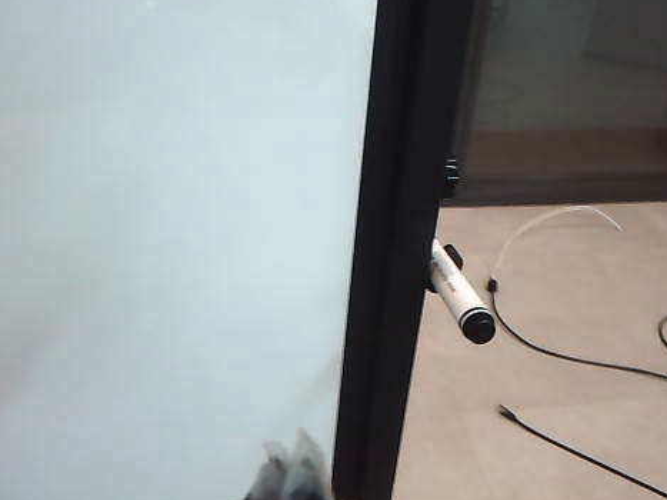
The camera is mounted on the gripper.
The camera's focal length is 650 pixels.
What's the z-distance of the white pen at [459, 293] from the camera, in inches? 11.8
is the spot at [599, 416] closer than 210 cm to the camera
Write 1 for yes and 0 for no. 1
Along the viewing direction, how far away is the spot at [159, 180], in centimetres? 28.6
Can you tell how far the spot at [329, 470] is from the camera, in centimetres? 40.2
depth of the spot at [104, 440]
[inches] 14.1
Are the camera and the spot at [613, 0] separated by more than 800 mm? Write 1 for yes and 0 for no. 1
